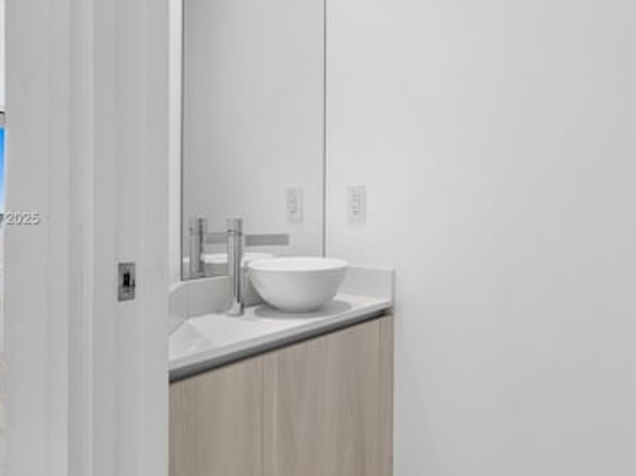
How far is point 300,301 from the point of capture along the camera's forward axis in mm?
1334

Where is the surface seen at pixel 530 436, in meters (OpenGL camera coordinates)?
(0.62, -0.57, -1.26)

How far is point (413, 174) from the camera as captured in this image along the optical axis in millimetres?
1470

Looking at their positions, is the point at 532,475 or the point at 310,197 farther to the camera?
the point at 310,197

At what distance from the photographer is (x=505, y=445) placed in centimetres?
131

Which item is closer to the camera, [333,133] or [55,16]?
[55,16]

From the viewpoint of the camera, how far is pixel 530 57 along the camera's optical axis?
3.97 feet

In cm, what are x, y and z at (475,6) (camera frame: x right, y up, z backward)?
(49, 71, -131)

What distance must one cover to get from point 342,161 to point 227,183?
0.42 metres

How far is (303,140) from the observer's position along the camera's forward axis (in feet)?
5.57

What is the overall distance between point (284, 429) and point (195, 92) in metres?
0.97

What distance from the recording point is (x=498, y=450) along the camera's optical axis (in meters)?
1.32

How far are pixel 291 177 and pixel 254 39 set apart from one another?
483 mm

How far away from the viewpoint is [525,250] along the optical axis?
1.25 metres

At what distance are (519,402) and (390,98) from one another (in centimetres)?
105

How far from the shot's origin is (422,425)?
1491 mm

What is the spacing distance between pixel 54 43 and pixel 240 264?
0.79 m

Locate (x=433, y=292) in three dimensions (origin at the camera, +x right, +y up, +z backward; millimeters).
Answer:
(385, -177, -1450)

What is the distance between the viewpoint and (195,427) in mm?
979

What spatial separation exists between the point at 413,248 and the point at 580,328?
1.81 feet

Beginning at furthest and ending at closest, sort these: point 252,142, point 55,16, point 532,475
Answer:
point 252,142, point 532,475, point 55,16

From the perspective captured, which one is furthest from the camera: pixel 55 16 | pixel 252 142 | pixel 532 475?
pixel 252 142

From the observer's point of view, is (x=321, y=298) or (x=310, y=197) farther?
(x=310, y=197)
